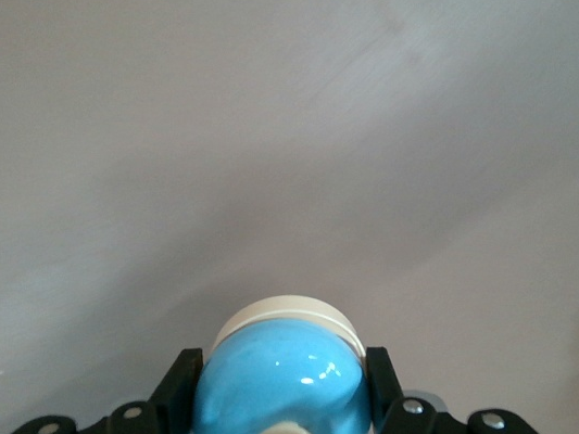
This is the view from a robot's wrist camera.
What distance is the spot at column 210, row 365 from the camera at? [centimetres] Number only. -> 13.4
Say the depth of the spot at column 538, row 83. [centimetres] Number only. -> 24.9
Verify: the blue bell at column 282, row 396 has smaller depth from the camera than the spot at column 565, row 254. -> Yep.
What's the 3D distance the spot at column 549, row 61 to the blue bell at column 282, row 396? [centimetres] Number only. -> 25.3
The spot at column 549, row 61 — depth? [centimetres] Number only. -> 24.7
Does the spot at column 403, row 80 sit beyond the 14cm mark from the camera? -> Yep.
